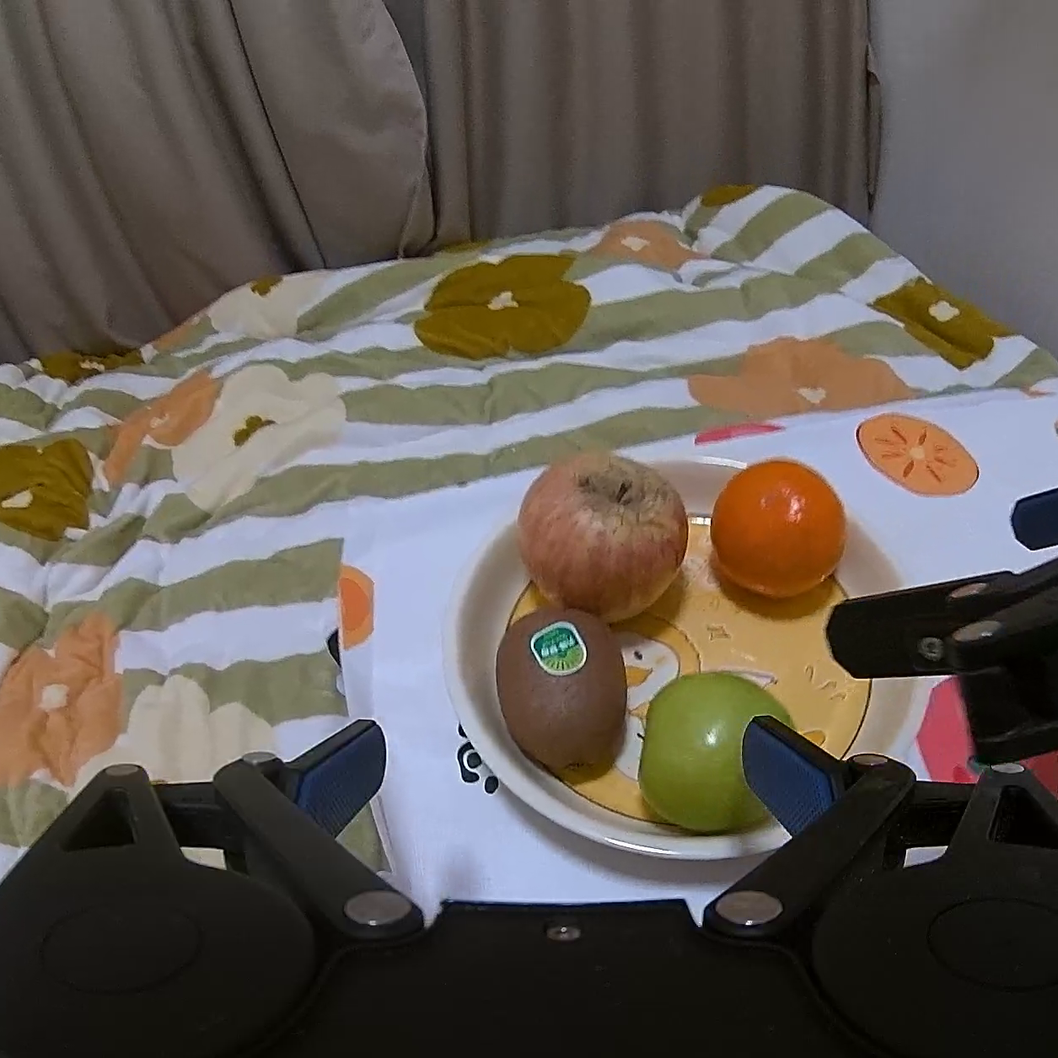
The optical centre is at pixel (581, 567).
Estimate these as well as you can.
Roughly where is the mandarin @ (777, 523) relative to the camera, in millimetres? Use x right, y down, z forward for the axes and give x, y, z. (87, -25, 248)
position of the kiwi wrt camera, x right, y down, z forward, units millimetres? (-2, 28, 221)
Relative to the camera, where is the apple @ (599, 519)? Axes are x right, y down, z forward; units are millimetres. (13, -24, 234)
